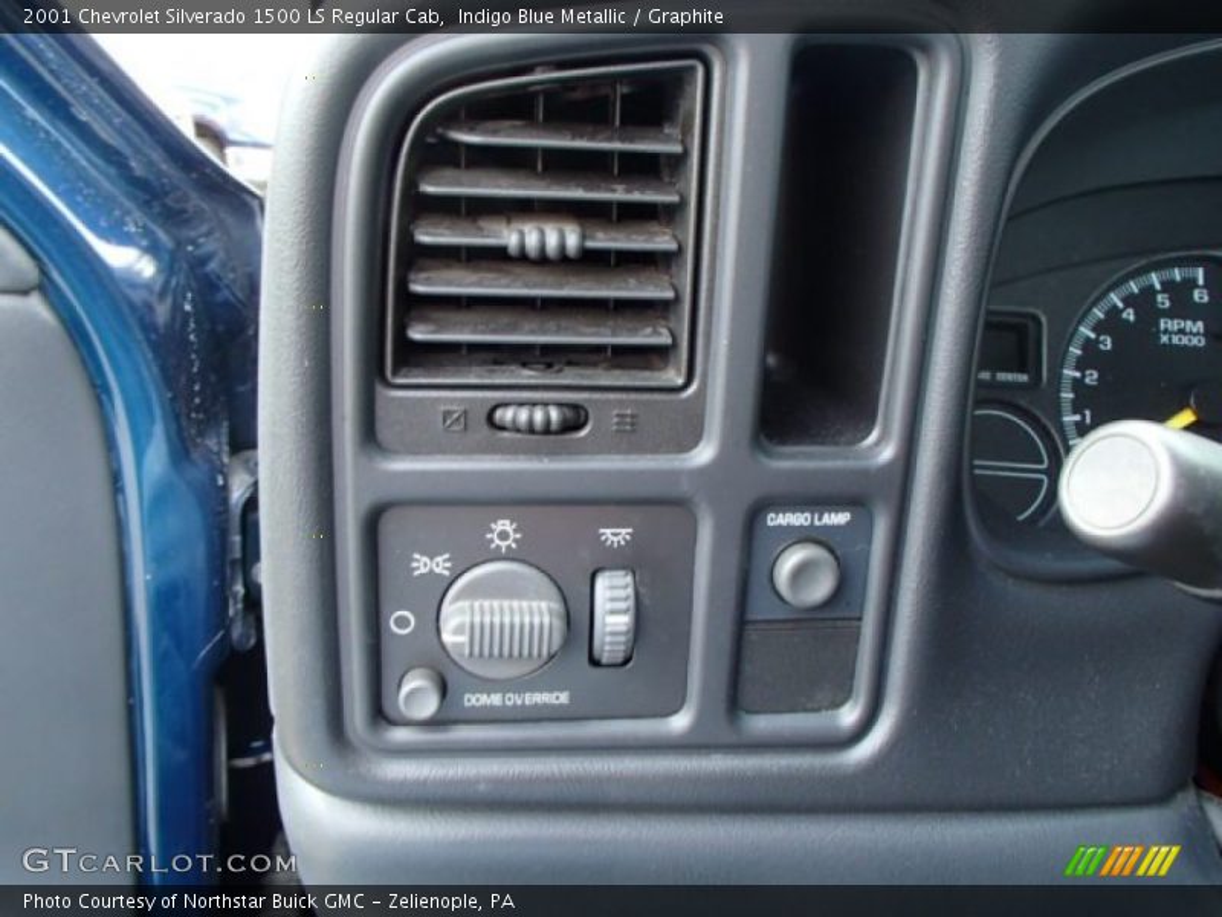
Hey, how wide's the dashboard vent trim? Measure in mm. A rough figure will do. Just the number.
114
What's the range from the camera to the dashboard vent trim? Measure in mm. A rough figure will do. Just the number.
513
